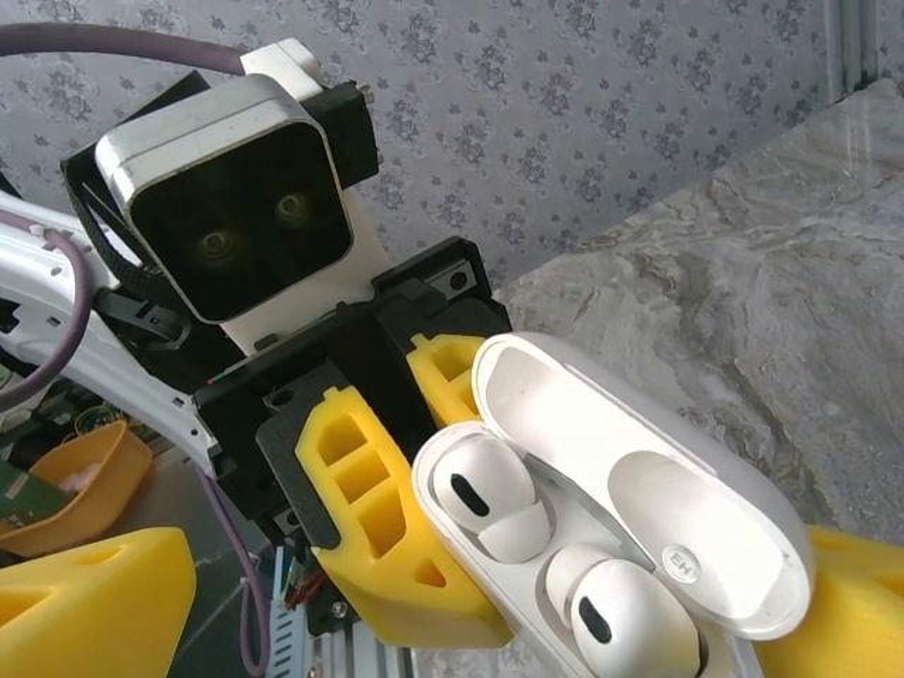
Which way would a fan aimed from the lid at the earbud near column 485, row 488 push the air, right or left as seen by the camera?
Left.
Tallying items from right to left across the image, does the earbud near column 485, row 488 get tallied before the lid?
No.
